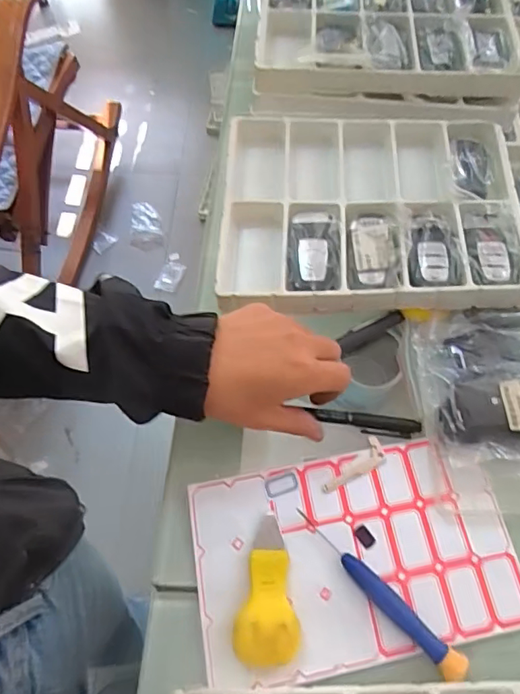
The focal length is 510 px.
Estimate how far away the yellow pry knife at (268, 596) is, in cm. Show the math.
Edges: (267, 513), (266, 670)
Physical span across the view ~ 9.5 cm
Span in pixels = sqrt((267 - 266)**2 + (670 - 513)**2) = 157 px
Distance from the camera = focal length * physical span / span in pixels = 510 * 9.5 / 157 = 30.9 cm
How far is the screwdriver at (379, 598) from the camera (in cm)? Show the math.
Edges: (297, 510), (465, 678)
Physical span across the view ~ 14.4 cm
Span in pixels = sqrt((465 - 297)**2 + (678 - 510)**2) = 238 px
Distance from the camera = focal length * physical span / span in pixels = 510 * 14.4 / 238 = 30.9 cm
